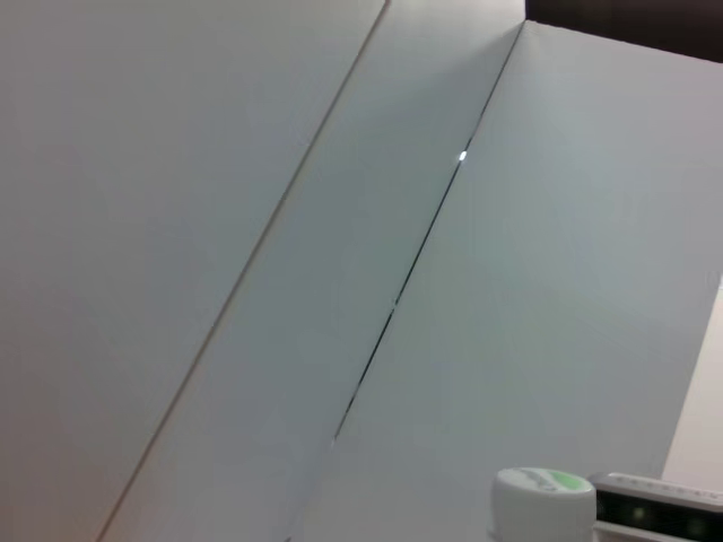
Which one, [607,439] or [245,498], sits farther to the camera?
[607,439]

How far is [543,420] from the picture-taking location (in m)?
0.91

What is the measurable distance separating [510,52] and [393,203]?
462mm

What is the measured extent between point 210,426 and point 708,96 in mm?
900

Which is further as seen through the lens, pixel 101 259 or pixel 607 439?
pixel 607 439

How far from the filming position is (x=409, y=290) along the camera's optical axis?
1.04 meters

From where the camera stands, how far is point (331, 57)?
0.66 meters

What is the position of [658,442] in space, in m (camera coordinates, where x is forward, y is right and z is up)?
(0.874, 0.381, -0.212)

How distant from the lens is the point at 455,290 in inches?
40.24

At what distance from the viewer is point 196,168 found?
52.4 cm

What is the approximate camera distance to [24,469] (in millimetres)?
456

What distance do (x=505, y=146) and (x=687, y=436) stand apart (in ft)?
6.95

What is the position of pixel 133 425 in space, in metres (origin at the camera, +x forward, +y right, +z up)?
(0.543, -0.173, -0.119)

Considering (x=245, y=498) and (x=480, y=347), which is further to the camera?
(x=480, y=347)

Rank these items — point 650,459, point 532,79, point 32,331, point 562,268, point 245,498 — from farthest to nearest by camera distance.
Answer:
point 532,79
point 562,268
point 650,459
point 245,498
point 32,331

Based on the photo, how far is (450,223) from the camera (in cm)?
107.5

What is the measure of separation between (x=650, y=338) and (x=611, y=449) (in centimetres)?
16.2

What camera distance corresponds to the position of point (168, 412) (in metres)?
0.58

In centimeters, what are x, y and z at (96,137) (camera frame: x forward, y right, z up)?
(43.4, -16.1, 8.6)

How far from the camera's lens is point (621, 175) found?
1.04 m

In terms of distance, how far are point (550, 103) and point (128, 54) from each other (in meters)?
0.84

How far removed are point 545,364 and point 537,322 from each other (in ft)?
0.20

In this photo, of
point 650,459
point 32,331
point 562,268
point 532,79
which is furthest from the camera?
point 532,79
